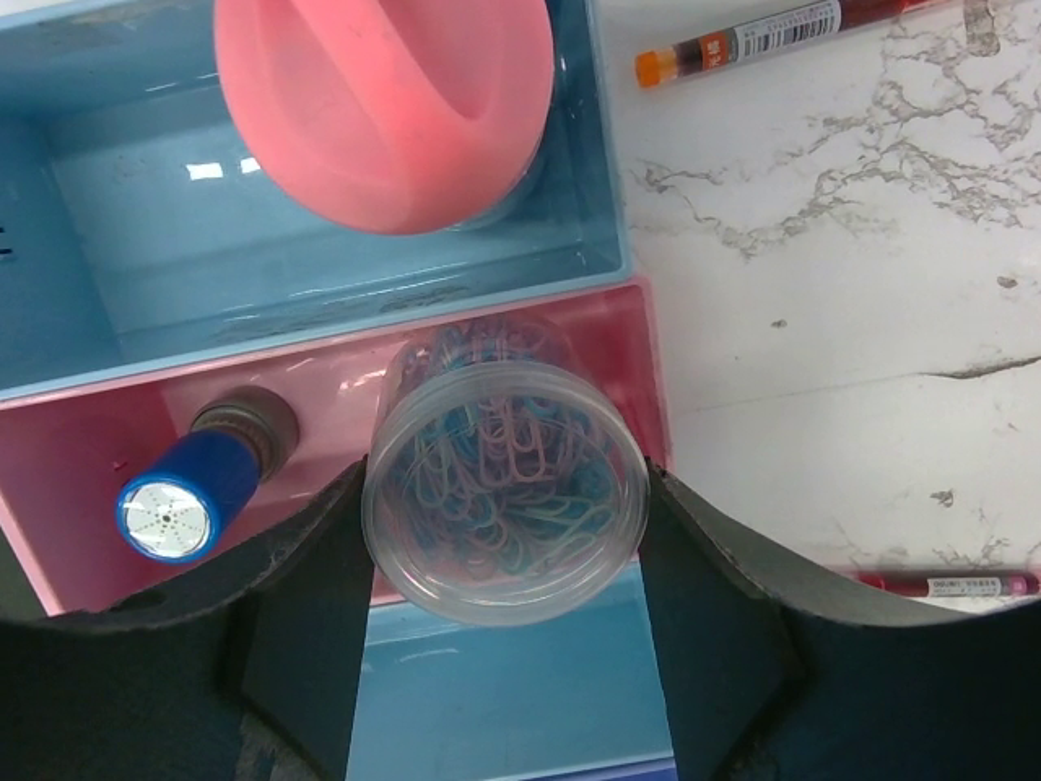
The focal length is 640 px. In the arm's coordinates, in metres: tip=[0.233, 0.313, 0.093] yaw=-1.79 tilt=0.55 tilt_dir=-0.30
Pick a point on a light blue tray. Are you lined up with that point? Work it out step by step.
Light blue tray: pixel (153, 253)
Where the gripper would land: (509, 480)
Error right in the image ≈ -0.112 m
Error up in the image ≈ 0.046 m
Image right, in the arm's axes = (cos(yaw), sin(yaw)) = (cos(-1.79), sin(-1.79)) = (-0.217, -0.976)
Image up, in the arm's axes = (-sin(yaw), cos(yaw)) = (0.976, -0.217)
Move = error right · image right + error up · image up = -0.112 · (-0.217, -0.976) + 0.046 · (0.976, -0.217) = (0.069, 0.099) m
New position = tip + move = (0.233, 0.313) + (0.069, 0.099) = (0.302, 0.412) m
Length of the move = √(0.069² + 0.099²) = 0.121 m
Lined up (within 0.02 m)? 0.121 ≥ 0.02, so no
